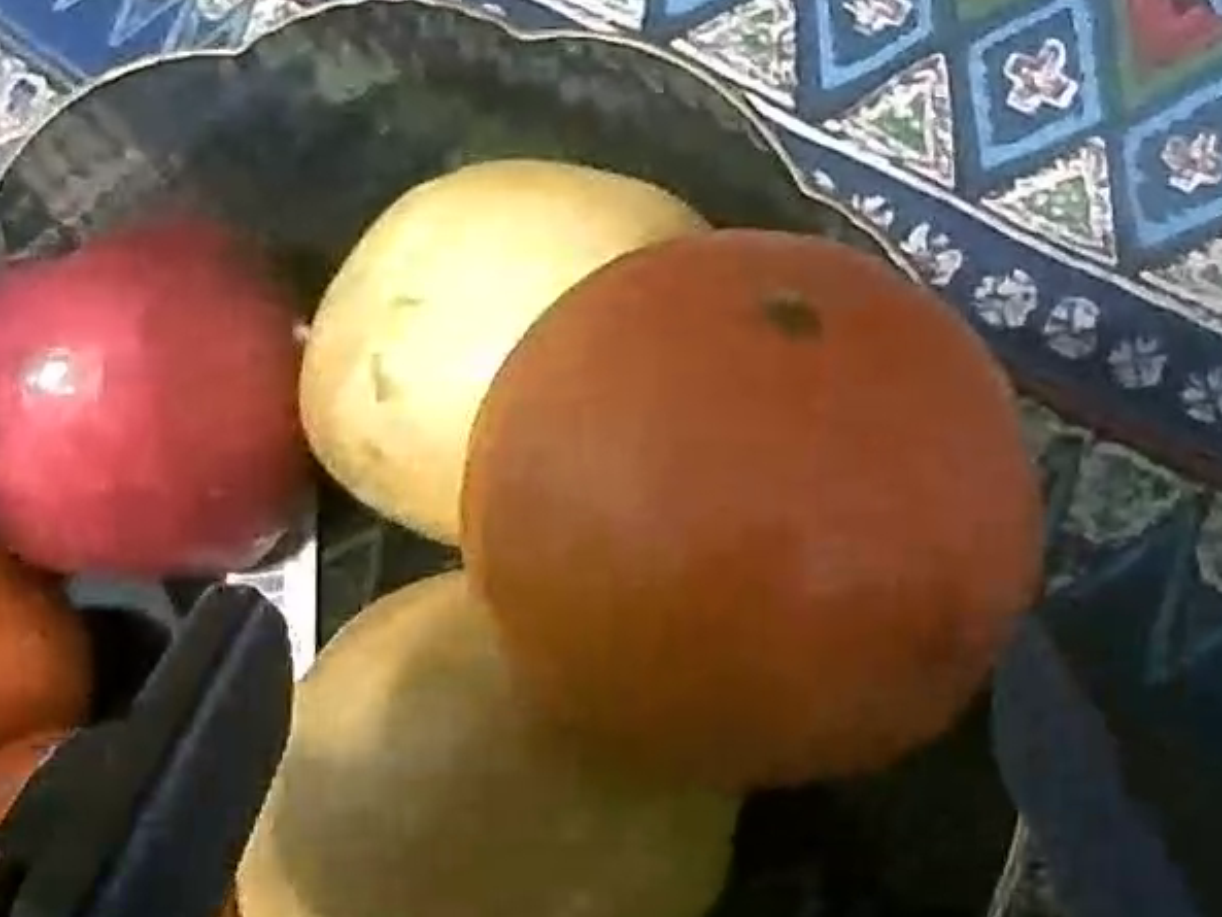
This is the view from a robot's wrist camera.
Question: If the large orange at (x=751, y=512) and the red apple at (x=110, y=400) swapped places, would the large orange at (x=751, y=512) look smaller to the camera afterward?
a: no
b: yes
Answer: b

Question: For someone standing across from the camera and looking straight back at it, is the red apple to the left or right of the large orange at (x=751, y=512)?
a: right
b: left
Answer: a

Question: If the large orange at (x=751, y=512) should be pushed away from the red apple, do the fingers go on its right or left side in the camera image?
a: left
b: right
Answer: a

